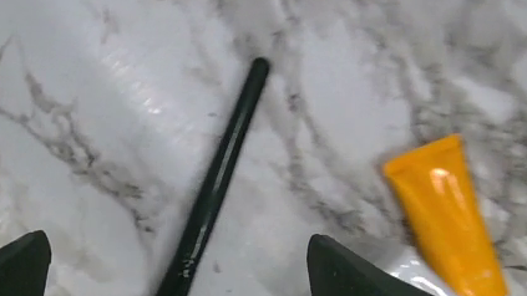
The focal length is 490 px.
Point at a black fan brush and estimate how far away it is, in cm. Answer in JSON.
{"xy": [193, 253], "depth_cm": 25.0}
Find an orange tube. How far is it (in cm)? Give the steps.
Position in the image: (445, 218)
Edges: (415, 241), (480, 216)
Span in pixels = sqrt((480 - 415)**2 + (241 - 216)**2) = 70 px
Real span ~ 3.6 cm
Distance from the camera = focal length * real span / span in pixels = 490 * 3.6 / 70 = 25.2 cm
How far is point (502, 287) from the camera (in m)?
0.256
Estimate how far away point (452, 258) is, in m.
0.255
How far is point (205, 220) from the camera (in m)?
0.249
